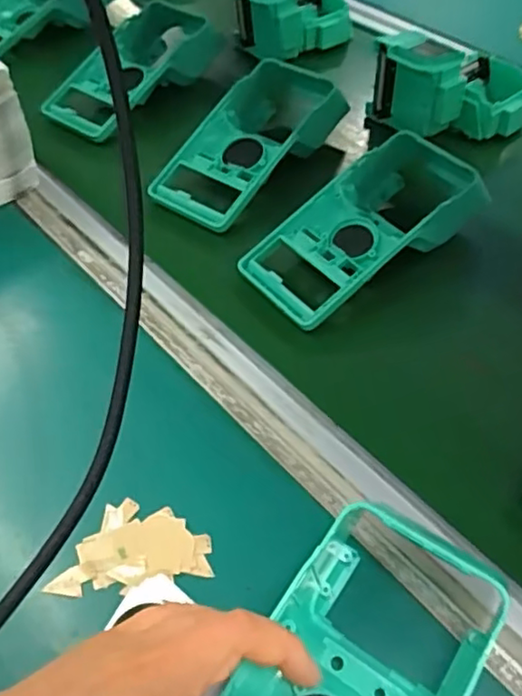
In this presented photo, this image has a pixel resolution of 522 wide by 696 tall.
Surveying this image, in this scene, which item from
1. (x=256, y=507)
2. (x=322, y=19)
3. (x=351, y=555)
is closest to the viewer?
(x=351, y=555)

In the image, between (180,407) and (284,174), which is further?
(284,174)

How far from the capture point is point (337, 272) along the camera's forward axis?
0.442m

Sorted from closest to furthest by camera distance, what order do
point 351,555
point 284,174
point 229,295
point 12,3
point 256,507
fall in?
point 351,555 < point 256,507 < point 229,295 < point 284,174 < point 12,3

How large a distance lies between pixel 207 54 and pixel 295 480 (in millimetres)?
465

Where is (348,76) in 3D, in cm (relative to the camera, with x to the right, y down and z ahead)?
(9.3, -28.8, 67.9)

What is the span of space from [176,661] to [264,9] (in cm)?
59.4

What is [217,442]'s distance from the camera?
386 millimetres

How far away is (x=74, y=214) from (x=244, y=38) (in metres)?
0.318

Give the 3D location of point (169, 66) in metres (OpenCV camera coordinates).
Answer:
(-0.086, -0.267, 0.611)

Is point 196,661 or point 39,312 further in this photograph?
point 39,312

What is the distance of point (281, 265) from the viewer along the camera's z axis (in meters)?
0.472

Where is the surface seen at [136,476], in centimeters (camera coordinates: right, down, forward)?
(-7.6, 7.9, 39.0)

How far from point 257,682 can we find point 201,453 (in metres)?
0.149

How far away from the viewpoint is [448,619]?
31.0cm

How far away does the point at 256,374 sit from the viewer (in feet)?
1.345

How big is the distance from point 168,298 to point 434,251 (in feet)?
0.656

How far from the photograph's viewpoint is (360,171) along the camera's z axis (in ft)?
1.588

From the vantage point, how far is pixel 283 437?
0.378 meters

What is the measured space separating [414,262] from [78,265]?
0.251 m

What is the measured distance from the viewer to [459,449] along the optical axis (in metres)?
0.428

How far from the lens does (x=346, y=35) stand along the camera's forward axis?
69.2 centimetres

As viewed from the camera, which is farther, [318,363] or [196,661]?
[318,363]
